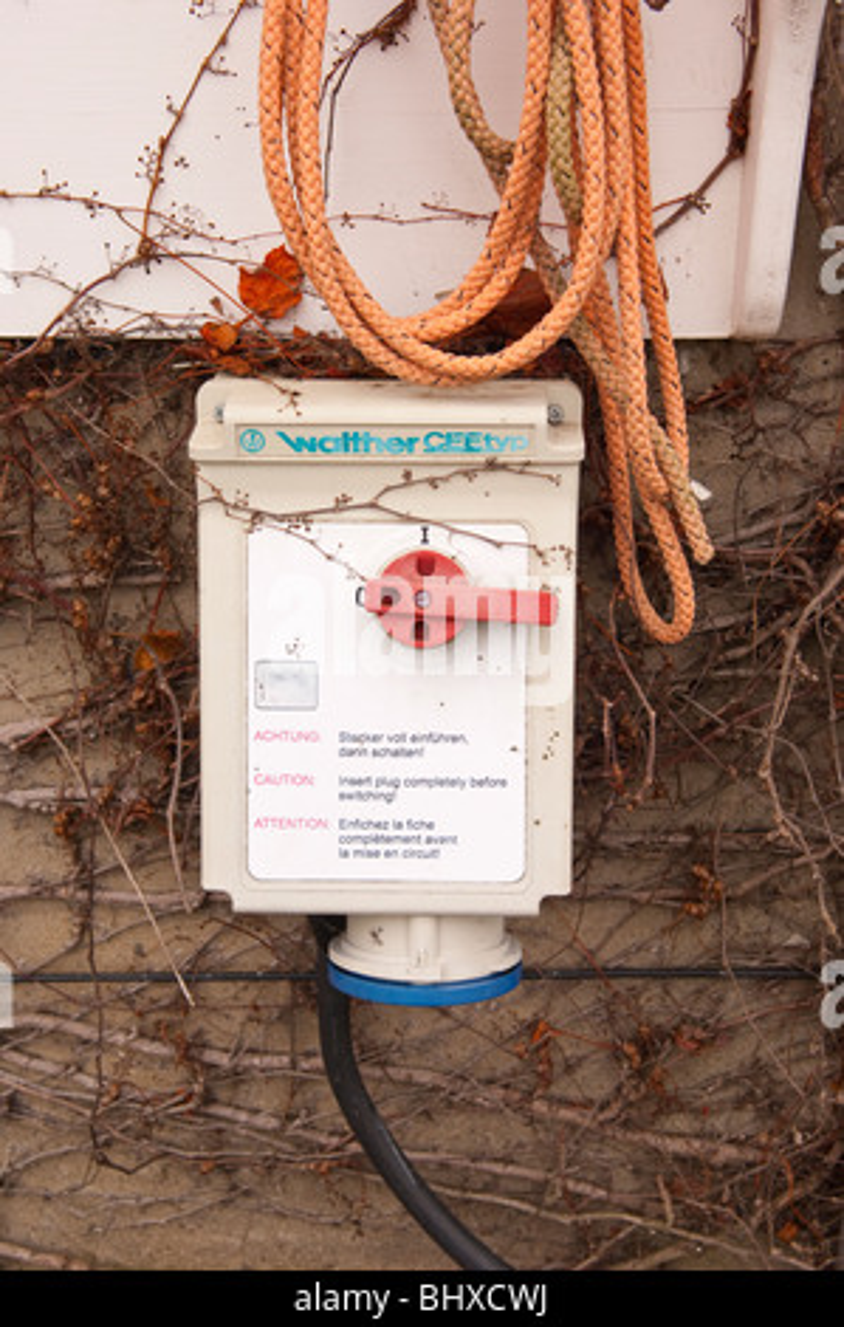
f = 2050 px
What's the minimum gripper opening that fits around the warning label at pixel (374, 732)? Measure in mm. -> Approx. 103 millimeters.
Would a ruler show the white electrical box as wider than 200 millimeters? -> No.
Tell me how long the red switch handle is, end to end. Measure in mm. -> Approx. 65 millimeters.
